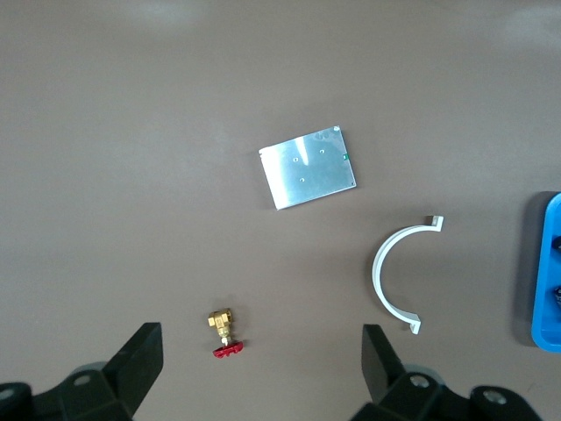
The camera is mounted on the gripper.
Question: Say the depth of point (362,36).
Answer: 21.4 inches

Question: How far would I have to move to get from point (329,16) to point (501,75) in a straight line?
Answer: 11.6 inches

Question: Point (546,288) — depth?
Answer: 22.2 inches

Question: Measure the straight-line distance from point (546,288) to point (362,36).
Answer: 20.3 inches

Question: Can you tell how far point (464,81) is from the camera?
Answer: 21.4 inches

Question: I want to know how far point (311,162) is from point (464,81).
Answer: 11.1 inches

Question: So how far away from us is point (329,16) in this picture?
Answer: 21.4 inches

